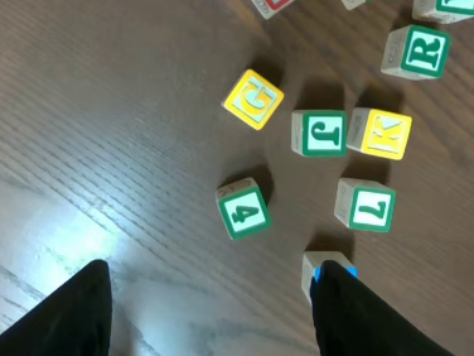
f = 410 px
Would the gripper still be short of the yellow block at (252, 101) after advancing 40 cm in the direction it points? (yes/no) No
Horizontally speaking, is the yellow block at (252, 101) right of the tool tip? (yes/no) Yes
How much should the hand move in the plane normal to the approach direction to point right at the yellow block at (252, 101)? Right 2.8 cm, down 2.3 cm
